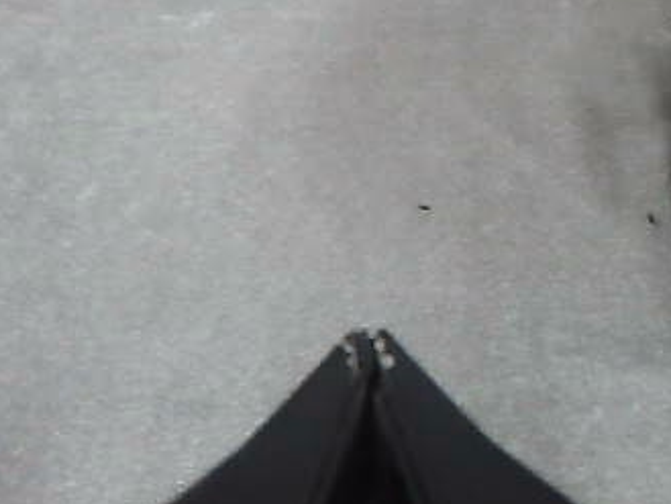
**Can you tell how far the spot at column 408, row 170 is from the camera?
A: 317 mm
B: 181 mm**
A

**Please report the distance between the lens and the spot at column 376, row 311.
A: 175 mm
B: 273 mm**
B

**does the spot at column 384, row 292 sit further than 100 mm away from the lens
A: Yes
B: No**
A

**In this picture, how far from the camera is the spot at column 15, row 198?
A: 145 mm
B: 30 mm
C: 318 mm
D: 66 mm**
C

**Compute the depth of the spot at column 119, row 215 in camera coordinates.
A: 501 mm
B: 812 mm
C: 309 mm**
C

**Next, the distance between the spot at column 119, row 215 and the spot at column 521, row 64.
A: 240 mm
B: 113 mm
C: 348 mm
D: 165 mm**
D

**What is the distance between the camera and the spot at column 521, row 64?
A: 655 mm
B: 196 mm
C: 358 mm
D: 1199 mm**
C

